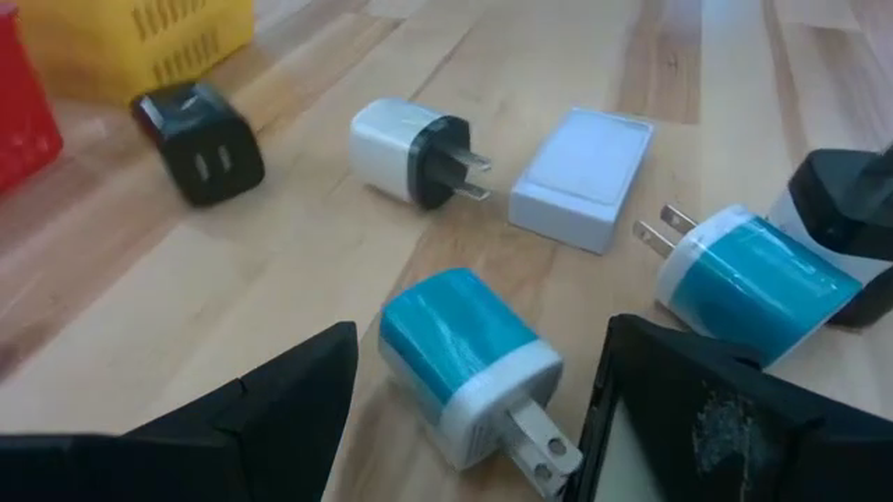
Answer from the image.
Prompt: If this photo were printed on thin paper and viewed through the back against a light, would the white plug at (405, 151) appear to the right or left of the black plug at (203, 140)?
Response: left

Prompt: If a tool sweeps the black plug at (203, 140) leftward in the camera image, does the black plug at (203, 140) get closer to the light blue plug at (468, 359)?
Response: no

Prompt: If your eyes travel up the frame, which of the black plug at (203, 140) or the light blue plug at (468, 359) is the final one they meet?
Response: the black plug

Prompt: With scissors working up from the picture's bottom, which of the white plug at (405, 151) or the light blue plug at (468, 359) do they reach first?
Response: the light blue plug

